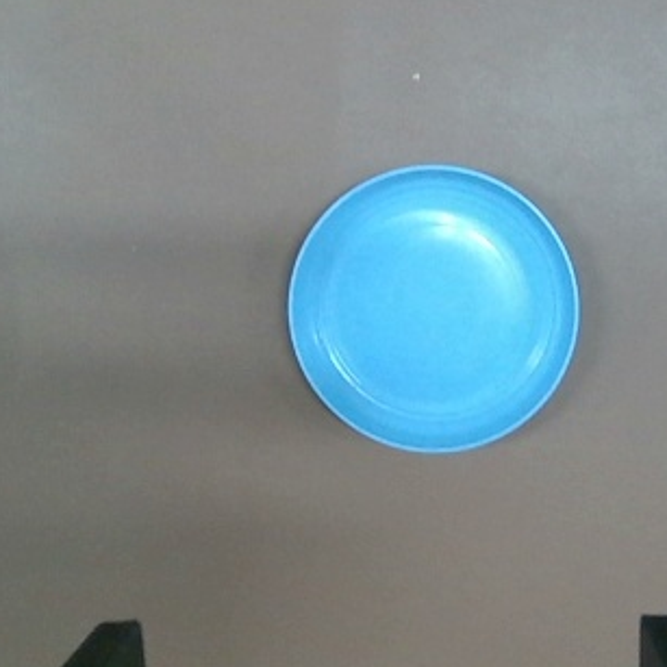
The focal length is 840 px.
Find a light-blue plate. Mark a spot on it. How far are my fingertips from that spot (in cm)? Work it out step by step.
Where the fingertips would meet: pixel (393, 631), depth ≈ 16.4 cm
Light-blue plate: pixel (431, 287), depth ≈ 58.3 cm
Forward = object depth − fingertip depth = 58.3 − 16.4 = 41.9 cm
Right of the fingertips ≈ -0.1 cm
Down from the fingertips ≈ -8.5 cm
Distance = √(forward² + right² + down²) = √(41.9² + (-0.1)² + (-8.5)²) = 42.8 cm
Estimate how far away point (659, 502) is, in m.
0.612
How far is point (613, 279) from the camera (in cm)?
58.5
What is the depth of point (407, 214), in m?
0.573
